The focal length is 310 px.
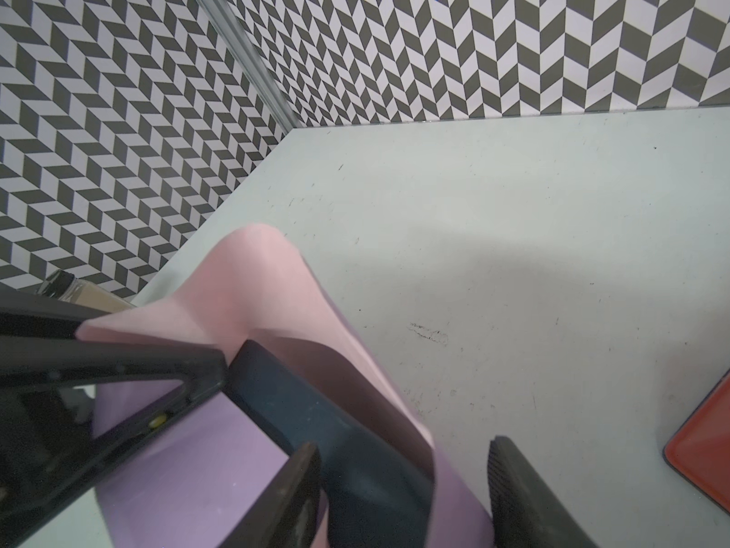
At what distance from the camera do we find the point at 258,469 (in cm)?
10.6

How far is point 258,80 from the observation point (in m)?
0.650

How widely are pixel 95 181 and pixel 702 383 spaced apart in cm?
75.1

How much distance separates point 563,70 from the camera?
324 millimetres

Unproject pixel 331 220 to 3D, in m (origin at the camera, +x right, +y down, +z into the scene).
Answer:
(-0.042, -0.066, 0.424)

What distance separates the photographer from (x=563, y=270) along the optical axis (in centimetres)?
23.3

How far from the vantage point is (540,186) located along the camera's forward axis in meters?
0.298

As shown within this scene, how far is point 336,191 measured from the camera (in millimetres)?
466

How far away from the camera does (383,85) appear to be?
19.34 inches

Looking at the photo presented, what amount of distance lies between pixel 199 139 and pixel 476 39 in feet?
1.701

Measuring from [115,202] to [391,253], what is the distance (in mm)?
505

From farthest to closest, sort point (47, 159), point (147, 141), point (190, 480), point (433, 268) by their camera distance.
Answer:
1. point (147, 141)
2. point (47, 159)
3. point (433, 268)
4. point (190, 480)

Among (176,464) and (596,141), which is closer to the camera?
(176,464)

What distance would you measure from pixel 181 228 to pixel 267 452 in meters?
0.629

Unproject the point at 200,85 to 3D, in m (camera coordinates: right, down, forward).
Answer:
(-0.301, -0.325, 0.611)

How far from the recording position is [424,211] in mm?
352

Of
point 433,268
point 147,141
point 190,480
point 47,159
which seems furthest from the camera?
point 147,141

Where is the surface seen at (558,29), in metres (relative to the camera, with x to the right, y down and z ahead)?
(0.200, -0.236, 0.307)

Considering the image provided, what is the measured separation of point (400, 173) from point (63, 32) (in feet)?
1.667

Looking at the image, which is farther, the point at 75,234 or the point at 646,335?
the point at 75,234

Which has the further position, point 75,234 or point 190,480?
point 75,234

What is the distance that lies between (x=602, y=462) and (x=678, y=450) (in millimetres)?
38

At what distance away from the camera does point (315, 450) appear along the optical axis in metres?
0.085
